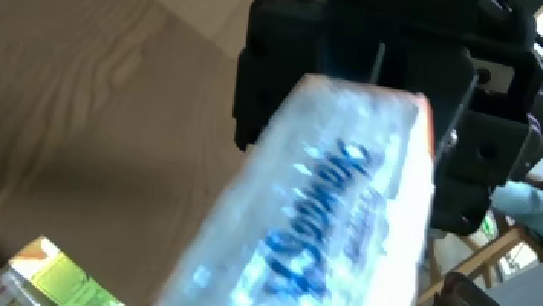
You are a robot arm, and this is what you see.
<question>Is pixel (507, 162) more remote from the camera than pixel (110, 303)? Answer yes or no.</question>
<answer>no</answer>
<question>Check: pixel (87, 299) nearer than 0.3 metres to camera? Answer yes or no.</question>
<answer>no</answer>
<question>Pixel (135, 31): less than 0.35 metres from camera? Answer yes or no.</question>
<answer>no</answer>
